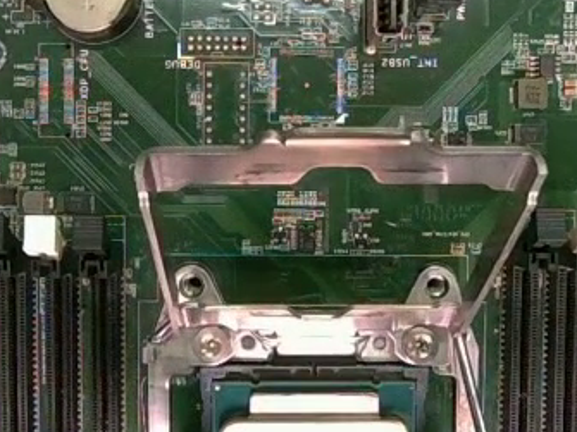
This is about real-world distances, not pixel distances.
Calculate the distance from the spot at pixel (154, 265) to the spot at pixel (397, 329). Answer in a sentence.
distance from the spot at pixel (154, 265) to the spot at pixel (397, 329) is roughly 57 millimetres

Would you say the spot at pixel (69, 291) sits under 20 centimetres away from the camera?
Yes.

